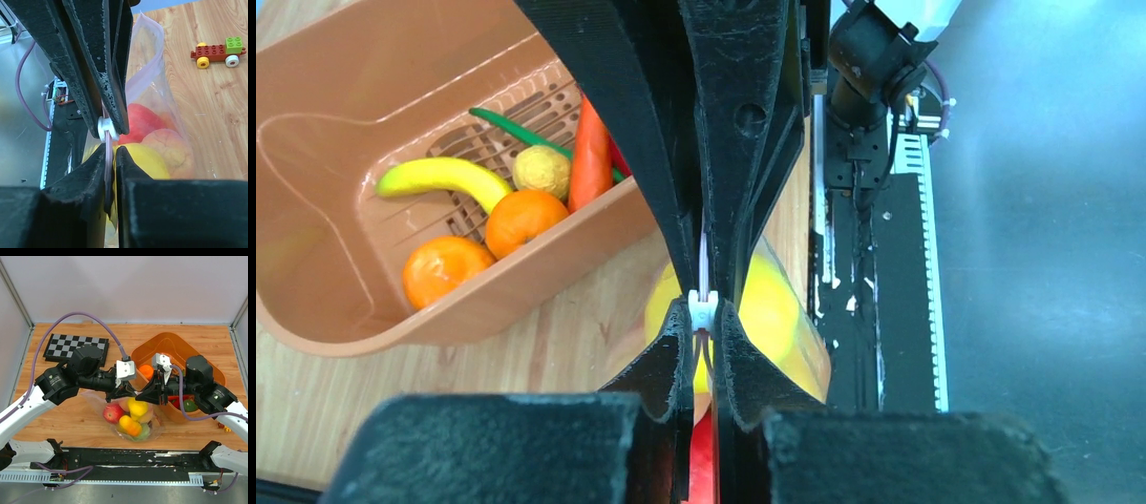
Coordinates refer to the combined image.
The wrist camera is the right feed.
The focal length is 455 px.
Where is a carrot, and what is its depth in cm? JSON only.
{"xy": [592, 158], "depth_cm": 42.8}
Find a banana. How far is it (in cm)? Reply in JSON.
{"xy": [446, 177], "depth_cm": 43.9}
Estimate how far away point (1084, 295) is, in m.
0.464
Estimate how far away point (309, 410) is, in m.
0.438
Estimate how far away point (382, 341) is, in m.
0.289
